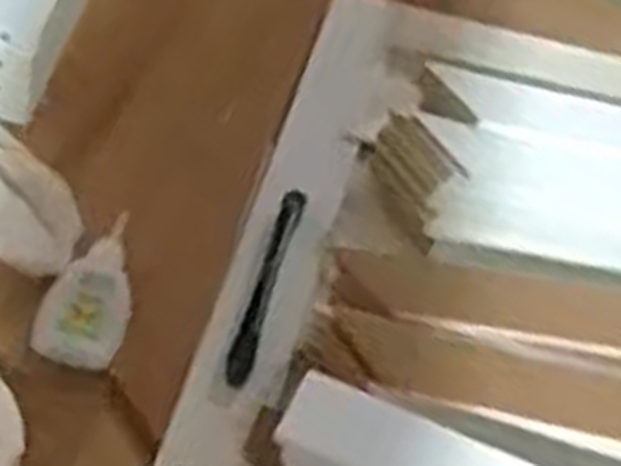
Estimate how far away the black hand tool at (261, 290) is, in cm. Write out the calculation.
Opposite edges: (295, 188), (230, 388)
Actual span across the view ≈ 10.1 cm
Span in pixels = √((295 - 230)² + (388 - 188)²) = 210 px
Focal length ≈ 1370 px
Depth = focal length × actual span / span in pixels = 1370 × 10.1 / 210 = 65.9 cm
